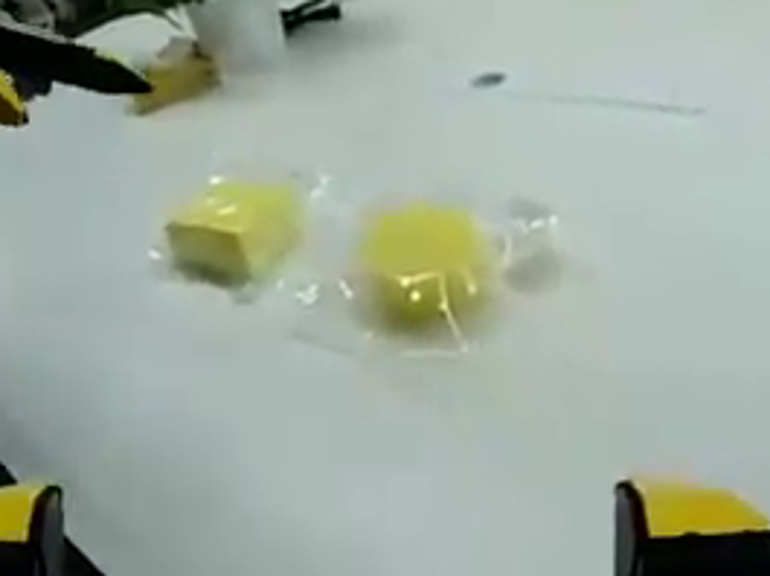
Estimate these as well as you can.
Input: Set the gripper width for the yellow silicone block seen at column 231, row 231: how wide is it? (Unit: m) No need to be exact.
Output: 0.10 m.
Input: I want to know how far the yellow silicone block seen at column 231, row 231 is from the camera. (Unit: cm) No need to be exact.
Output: 43 cm.
